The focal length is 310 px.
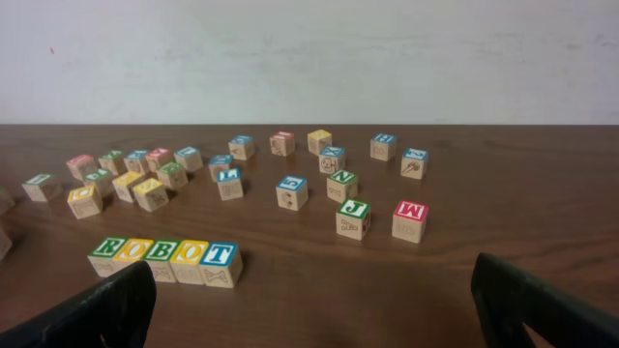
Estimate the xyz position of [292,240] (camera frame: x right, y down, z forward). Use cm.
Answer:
(-1.6, 7.6, 35.2)

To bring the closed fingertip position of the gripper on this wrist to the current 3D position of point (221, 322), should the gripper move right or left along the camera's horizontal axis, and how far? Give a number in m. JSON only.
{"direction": "left", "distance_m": 0.074}

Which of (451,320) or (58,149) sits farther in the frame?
(58,149)

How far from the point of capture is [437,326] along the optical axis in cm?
25.4

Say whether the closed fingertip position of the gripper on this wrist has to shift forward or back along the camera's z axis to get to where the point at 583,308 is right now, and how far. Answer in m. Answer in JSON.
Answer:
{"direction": "back", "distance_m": 0.032}

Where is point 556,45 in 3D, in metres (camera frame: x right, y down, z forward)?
(0.409, -0.208, 0.508)

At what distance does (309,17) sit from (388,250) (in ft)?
1.361

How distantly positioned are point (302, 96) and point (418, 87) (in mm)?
216

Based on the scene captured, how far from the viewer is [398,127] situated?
1.965 feet

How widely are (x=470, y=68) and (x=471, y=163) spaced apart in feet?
0.615

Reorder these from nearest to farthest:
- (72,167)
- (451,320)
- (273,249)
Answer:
(451,320) → (273,249) → (72,167)

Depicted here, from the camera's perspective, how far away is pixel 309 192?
1.409ft

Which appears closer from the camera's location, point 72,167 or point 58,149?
point 72,167

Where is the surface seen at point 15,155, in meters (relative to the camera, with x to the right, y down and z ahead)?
(-0.584, -0.035, 0.624)

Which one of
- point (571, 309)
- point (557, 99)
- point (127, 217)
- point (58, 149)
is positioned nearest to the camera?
point (571, 309)

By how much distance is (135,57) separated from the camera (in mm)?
636

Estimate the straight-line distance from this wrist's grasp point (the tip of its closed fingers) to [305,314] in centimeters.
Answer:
19.9

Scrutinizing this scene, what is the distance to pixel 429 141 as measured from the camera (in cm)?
54.0

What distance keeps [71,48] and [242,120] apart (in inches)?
15.38

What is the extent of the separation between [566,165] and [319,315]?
43.0cm

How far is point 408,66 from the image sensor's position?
1.813 ft

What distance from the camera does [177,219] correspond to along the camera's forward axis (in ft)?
1.311

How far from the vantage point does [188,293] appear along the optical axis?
30.1 cm

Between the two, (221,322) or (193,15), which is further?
(193,15)

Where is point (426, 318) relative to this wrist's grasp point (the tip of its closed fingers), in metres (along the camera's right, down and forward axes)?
(0.100, 0.087, 0.166)

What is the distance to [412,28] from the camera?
0.523 m

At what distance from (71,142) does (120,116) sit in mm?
113
